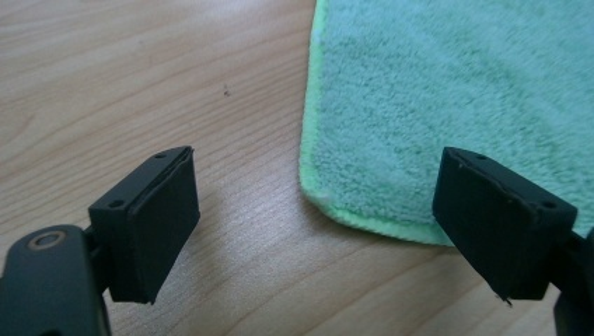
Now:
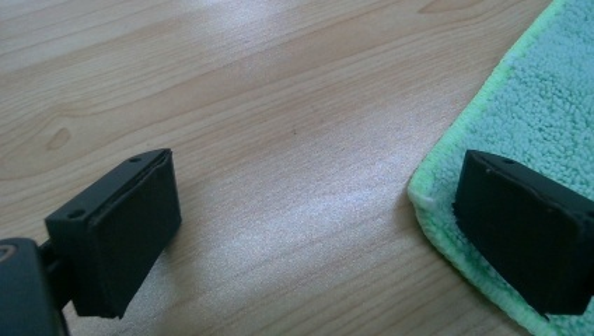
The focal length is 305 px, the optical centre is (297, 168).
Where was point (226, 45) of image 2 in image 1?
out of view
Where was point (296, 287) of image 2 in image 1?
[291, 53]
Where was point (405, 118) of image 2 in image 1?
out of view
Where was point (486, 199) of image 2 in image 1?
on the gripper
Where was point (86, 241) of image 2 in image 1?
on the gripper
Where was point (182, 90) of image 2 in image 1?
out of view
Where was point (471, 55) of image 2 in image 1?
out of view
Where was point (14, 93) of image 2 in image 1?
out of view
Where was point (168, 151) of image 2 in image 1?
on the gripper
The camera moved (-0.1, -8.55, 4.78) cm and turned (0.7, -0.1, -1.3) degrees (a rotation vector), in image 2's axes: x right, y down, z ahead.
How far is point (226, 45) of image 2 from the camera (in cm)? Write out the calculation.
In image 1: out of view, so can't triangulate
Estimated depth ≈ 12.7 cm
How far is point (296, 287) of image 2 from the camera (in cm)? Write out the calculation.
In image 1: (291, 53)
Lens distortion: small
With the camera's turn undone = (291, 53) rotated by (-0.7, 0.1, 1.3) degrees = (294, 57)
Parallax in y = 57 - 287 = -230 px
Pixels from centre = 57 - 168 = -111 px
Depth = (focal length × move down - pixels from centre × move ahead) / parallax = (305 × (-8.55) - (-111) × 4.78) / (-230) = (-2607.75 - (-530.58)) / (-230) = -2077.17 / (-230) = 9.0 cm
